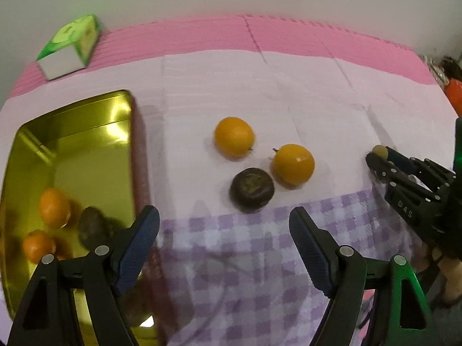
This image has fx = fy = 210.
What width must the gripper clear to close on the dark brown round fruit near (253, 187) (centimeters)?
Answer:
Something like 3.7 centimeters.
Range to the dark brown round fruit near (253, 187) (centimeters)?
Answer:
Depth: 16.7 centimeters.
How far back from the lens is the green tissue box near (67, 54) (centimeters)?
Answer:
That's 24.3 centimeters.
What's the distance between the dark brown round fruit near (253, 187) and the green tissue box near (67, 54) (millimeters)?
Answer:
Somewhere around 357 millimeters.
